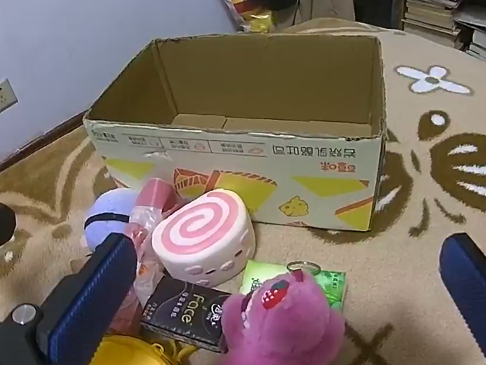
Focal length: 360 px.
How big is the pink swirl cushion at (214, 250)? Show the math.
Actual size ~ 6.9 cm
Edges: (185, 205), (232, 278)
Size in the image = sqrt((232 - 185)**2 + (278 - 205)**2) = 87 px
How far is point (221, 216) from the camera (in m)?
0.267
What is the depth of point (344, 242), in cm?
29.8
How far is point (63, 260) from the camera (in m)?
0.279
